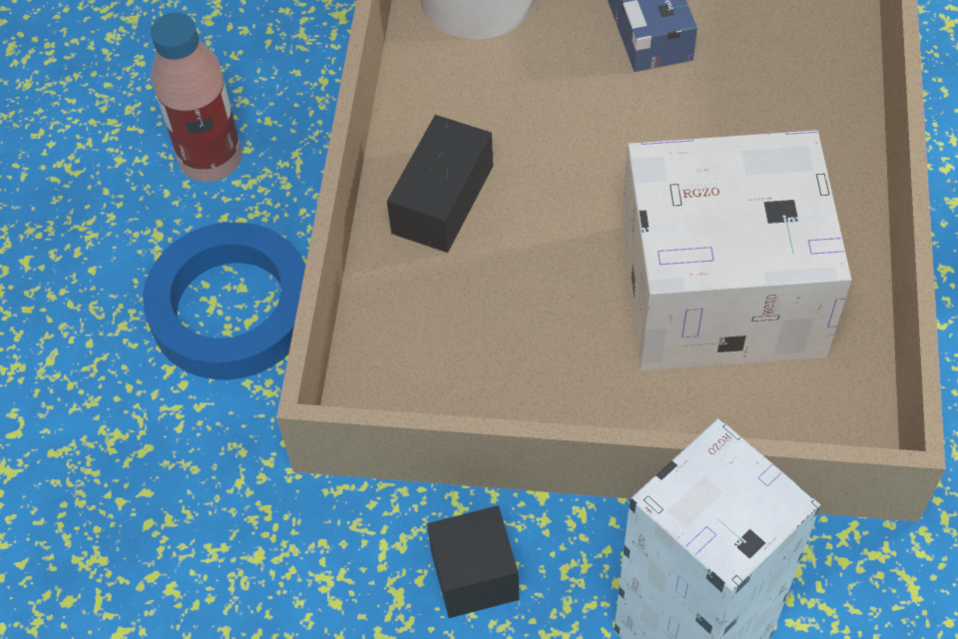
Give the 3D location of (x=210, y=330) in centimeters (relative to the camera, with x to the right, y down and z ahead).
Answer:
(-18.5, 0.8, 106.3)

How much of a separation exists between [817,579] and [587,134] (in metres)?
0.372

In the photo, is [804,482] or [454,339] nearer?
[804,482]

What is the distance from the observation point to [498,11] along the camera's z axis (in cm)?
116.8

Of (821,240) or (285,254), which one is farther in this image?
(285,254)

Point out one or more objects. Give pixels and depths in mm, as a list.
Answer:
- box (712, 544): 763 mm
- bottle (194, 100): 1053 mm

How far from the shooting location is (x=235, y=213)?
1115mm

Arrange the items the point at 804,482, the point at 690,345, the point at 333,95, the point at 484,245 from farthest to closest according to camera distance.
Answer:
the point at 333,95 → the point at 484,245 → the point at 690,345 → the point at 804,482

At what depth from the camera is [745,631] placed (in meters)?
0.856

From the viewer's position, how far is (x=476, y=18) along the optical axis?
3.839 ft

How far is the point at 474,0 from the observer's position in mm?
1153

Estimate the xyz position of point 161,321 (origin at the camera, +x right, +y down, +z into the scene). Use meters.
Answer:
(-0.214, 0.002, 1.040)

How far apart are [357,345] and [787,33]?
1.374ft

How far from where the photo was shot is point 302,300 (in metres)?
0.985

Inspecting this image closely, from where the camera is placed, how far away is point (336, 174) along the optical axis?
1037mm

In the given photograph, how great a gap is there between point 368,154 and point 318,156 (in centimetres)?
3.7

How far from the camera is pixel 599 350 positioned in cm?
104.2

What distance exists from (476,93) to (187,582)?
42.7 centimetres
